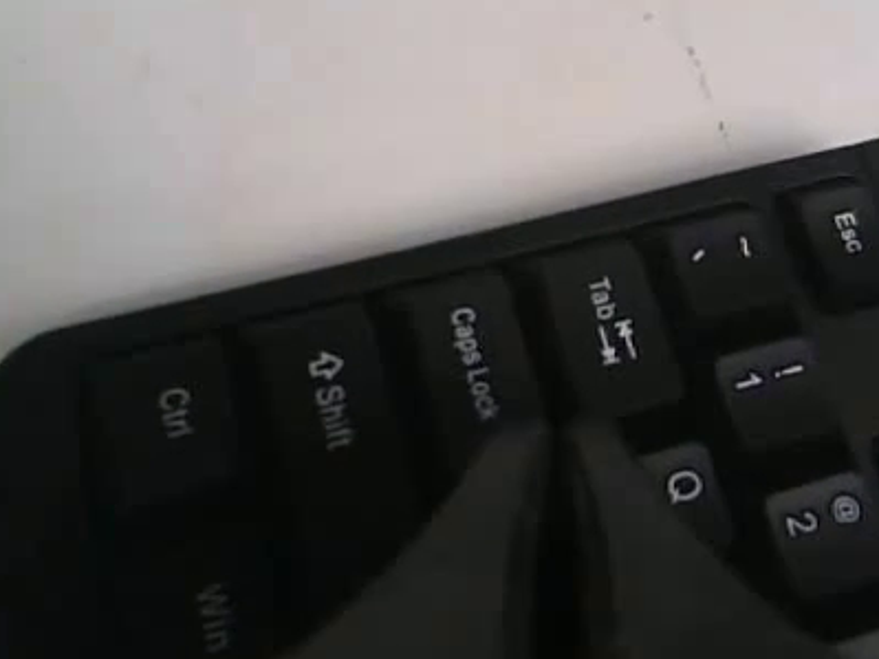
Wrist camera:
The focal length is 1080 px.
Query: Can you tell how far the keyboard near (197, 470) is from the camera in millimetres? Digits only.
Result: 133
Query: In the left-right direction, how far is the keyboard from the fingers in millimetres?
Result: 43 to the left
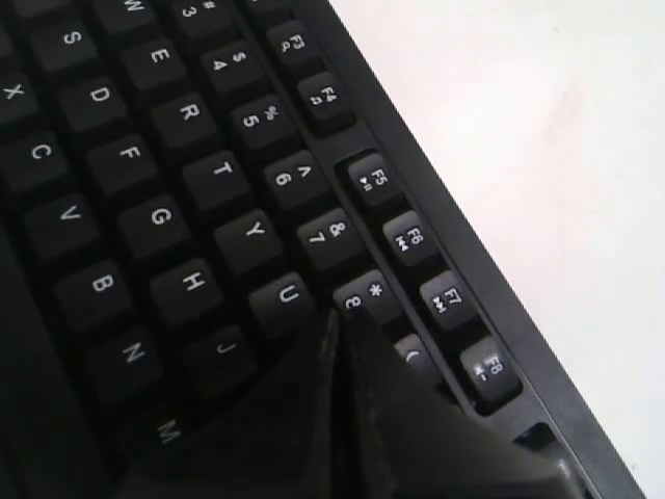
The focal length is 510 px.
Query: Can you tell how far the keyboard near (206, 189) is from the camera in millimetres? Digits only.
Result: 133
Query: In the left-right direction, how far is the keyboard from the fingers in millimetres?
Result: 34 to the left
